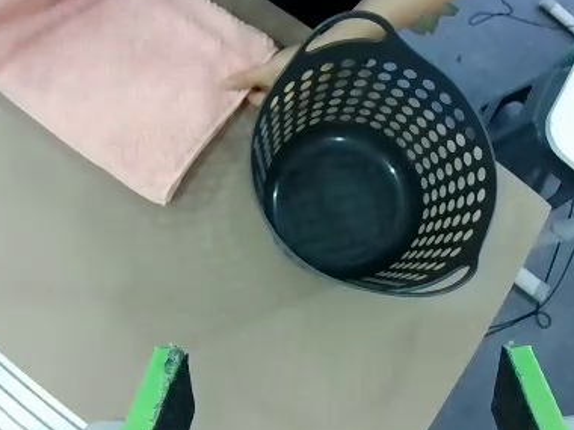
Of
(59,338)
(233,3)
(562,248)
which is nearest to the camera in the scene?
(59,338)

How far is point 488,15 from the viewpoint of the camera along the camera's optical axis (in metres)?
1.795

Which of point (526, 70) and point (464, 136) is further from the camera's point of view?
point (526, 70)

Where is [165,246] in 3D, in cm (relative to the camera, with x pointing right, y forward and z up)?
(-15.1, 66.5, -3.9)

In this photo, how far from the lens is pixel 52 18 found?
0.672m

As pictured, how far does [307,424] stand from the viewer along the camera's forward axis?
25.37 inches

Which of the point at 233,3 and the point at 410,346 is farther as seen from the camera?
the point at 233,3

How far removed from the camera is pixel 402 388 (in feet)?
2.177

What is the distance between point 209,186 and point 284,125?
4.97 inches

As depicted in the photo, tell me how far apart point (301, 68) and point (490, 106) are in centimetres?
135.3

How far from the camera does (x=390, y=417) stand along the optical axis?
656mm

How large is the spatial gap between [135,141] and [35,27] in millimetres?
229

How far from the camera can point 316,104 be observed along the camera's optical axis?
0.627m

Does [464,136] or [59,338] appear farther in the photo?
[59,338]

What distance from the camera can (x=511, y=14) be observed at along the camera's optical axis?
181.3 cm

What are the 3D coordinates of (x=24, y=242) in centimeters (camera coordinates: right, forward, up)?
(-33.8, 64.7, -3.4)

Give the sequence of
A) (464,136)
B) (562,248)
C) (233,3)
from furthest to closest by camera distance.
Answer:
(562,248) → (233,3) → (464,136)

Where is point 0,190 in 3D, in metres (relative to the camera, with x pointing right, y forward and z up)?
(-0.379, 0.655, 0.032)

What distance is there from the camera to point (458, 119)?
55.6 centimetres

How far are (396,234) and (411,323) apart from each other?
11.7 cm

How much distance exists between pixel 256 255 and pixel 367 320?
0.163m

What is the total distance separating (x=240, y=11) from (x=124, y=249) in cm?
36.4

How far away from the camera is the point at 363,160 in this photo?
2.312 ft
